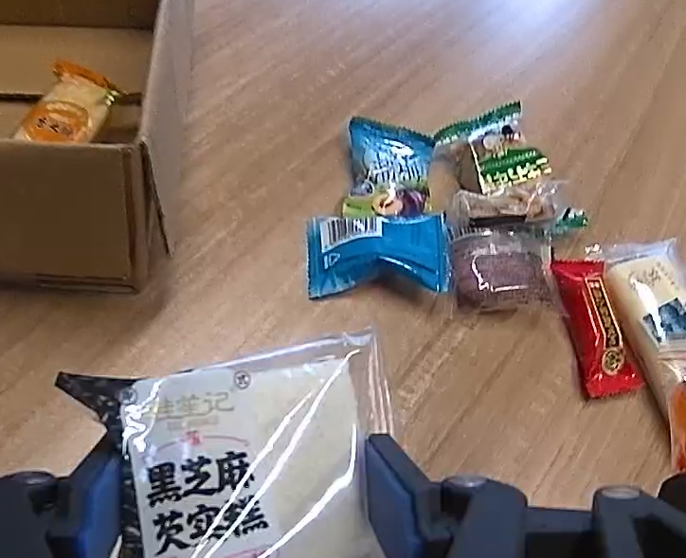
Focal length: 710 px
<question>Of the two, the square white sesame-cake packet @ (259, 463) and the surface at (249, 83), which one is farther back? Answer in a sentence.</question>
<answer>That's the surface at (249, 83).</answer>
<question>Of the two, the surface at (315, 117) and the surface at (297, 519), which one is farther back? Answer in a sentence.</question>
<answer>That's the surface at (315, 117).</answer>
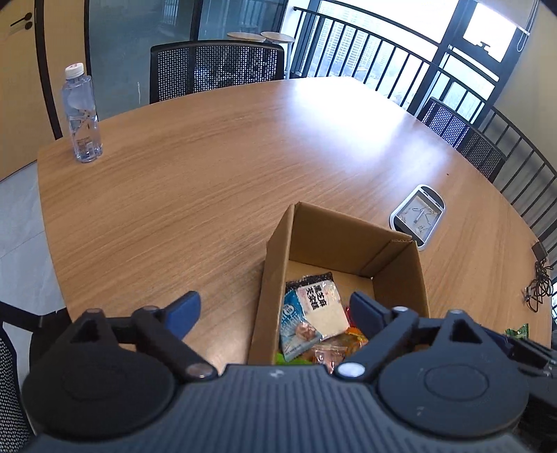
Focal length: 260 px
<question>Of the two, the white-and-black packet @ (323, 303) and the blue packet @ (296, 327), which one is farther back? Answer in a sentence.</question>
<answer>That's the white-and-black packet.</answer>
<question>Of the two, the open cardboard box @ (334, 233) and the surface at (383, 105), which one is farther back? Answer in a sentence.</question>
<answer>That's the surface at (383, 105).</answer>
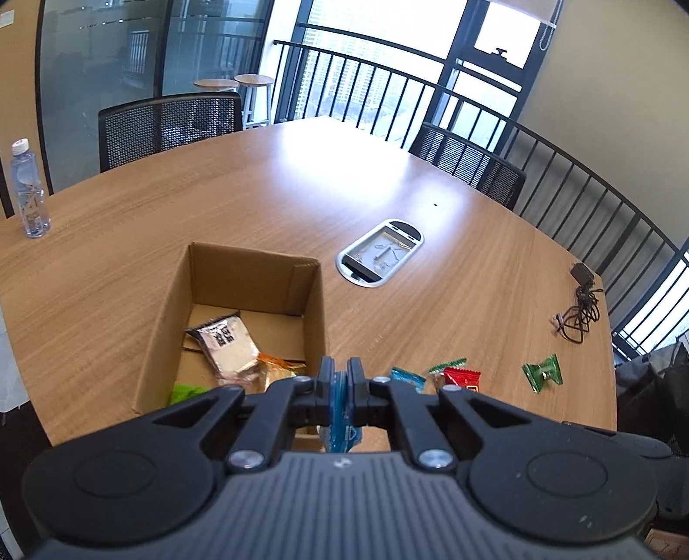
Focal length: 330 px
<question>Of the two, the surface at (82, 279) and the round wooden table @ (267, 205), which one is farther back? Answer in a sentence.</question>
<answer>That's the round wooden table @ (267, 205).</answer>
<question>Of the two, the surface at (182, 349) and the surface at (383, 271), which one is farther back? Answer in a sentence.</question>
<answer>That's the surface at (383, 271).</answer>
